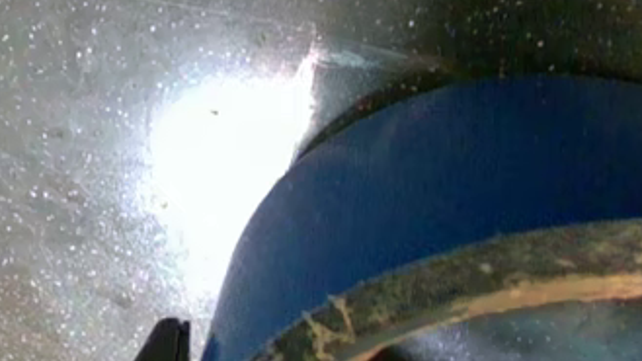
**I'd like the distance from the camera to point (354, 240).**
I'd estimate 64 millimeters.

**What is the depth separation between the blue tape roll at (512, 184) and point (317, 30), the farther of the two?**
It's 49 millimeters farther away.

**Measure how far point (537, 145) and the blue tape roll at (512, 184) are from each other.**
It's about 7 millimeters.

